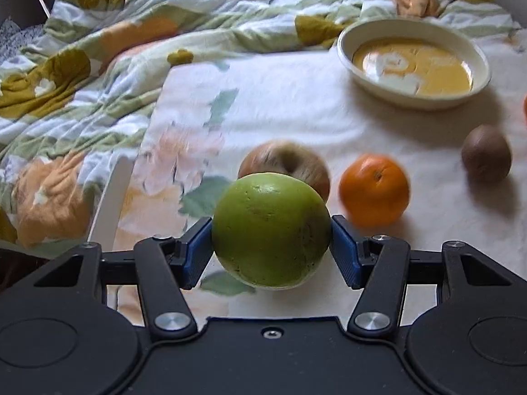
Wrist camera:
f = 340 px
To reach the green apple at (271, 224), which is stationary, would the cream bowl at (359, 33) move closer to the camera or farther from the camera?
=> closer
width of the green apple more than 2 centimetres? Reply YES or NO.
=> YES
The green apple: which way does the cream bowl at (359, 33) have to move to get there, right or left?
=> left
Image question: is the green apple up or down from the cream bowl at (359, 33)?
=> down
